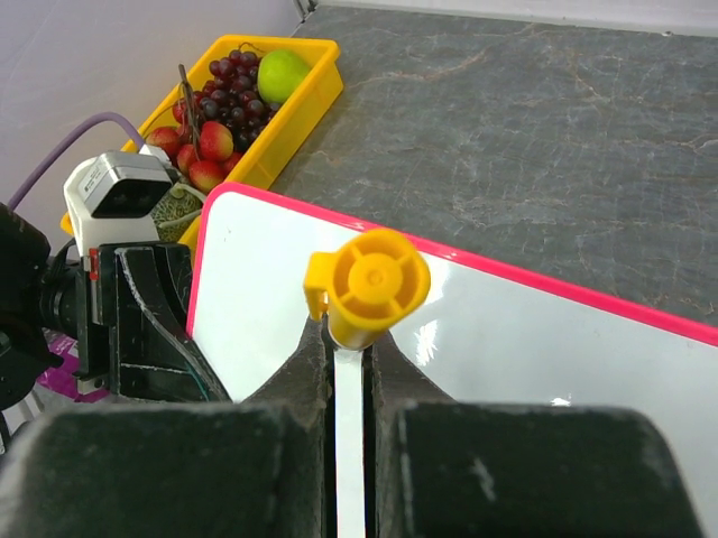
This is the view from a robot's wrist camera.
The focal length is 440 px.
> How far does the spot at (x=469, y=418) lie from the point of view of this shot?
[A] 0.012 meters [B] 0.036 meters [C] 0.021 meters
B
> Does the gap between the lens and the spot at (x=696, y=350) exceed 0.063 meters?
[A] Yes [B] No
A
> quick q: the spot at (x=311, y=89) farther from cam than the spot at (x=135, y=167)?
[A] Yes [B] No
A
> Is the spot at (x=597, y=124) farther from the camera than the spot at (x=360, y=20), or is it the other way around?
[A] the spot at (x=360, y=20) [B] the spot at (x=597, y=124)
A
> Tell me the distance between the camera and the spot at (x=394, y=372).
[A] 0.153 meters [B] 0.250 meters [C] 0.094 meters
C
